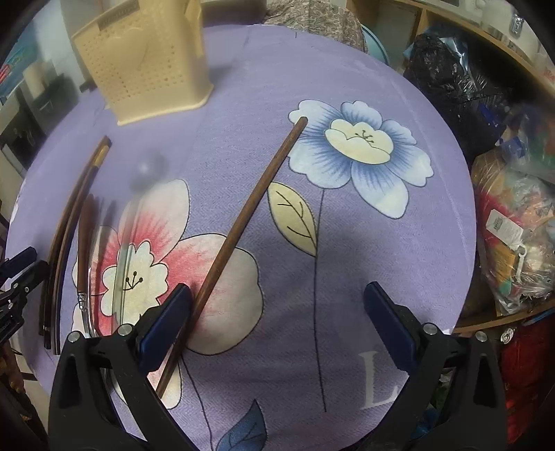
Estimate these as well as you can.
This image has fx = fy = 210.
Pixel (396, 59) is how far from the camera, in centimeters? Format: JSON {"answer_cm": 69}
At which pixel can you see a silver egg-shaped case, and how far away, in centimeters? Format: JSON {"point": null, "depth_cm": null}
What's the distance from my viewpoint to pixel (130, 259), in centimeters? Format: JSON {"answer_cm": 12}
